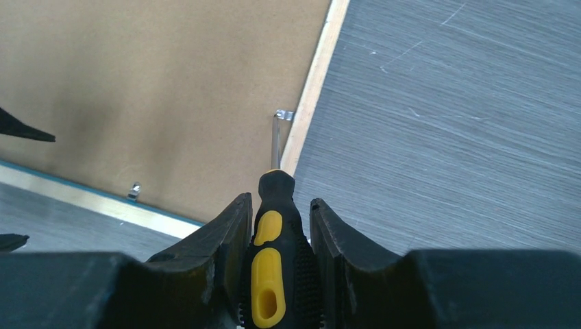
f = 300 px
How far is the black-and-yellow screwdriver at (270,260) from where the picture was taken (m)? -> 0.105 meters.
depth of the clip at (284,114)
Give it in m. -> 0.262 meters.
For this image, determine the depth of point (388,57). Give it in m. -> 0.267 meters.
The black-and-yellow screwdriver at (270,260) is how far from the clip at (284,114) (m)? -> 0.176 meters.
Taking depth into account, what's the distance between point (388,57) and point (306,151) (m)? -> 0.114 meters.
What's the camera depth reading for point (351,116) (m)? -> 0.270 meters.
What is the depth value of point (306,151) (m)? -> 0.272 meters.
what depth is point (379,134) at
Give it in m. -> 0.272 meters.
